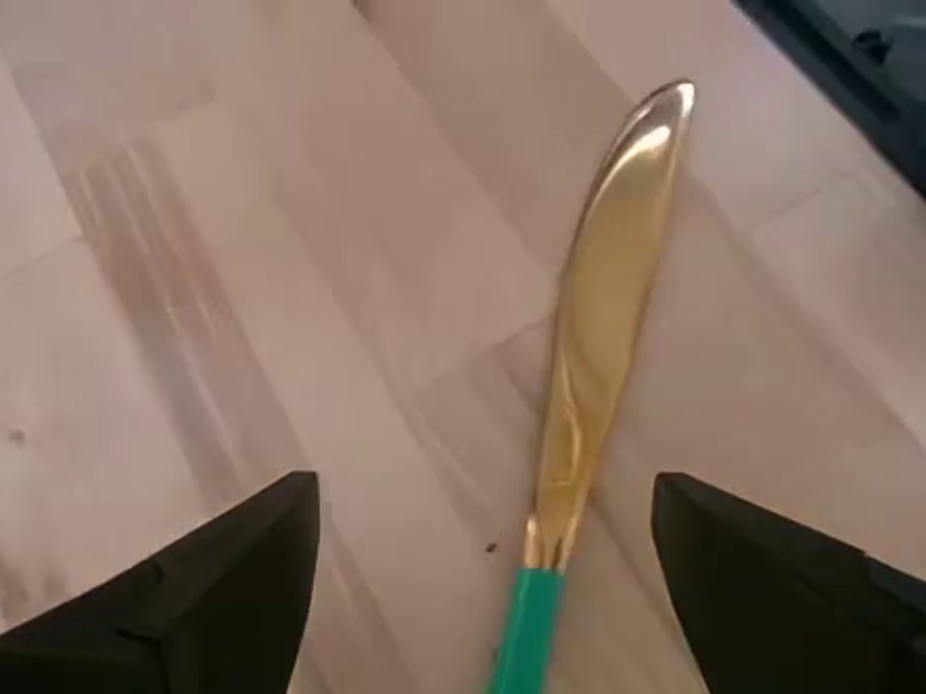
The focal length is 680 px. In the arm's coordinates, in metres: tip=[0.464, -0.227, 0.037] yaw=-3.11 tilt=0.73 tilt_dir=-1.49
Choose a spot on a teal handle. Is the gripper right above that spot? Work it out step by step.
Teal handle: pixel (511, 653)
Where the gripper would land: (495, 535)
Gap right in the image ~ 0.002 m
Gap up in the image ~ -0.023 m
Image right, in the arm's axes = (cos(yaw), sin(yaw)) = (cos(-3.11), sin(-3.11)) = (-1.000, -0.032)
Image up, in the arm's axes = (-sin(yaw), cos(yaw)) = (0.032, -1.000)
Move = gap right * image right + gap up * image up = 0.002 * (-1.000, -0.032) + (-0.023) * (0.032, -1.000) = (-0.003, 0.023) m
New position = tip + move = (0.464, -0.227) + (-0.003, 0.023) = (0.461, -0.204) m
Distance to move = sqrt((-0.003)**2 + 0.023**2) = 0.023 m
Lined up (within 0.02 m)? 0.023 >= 0.02, so no
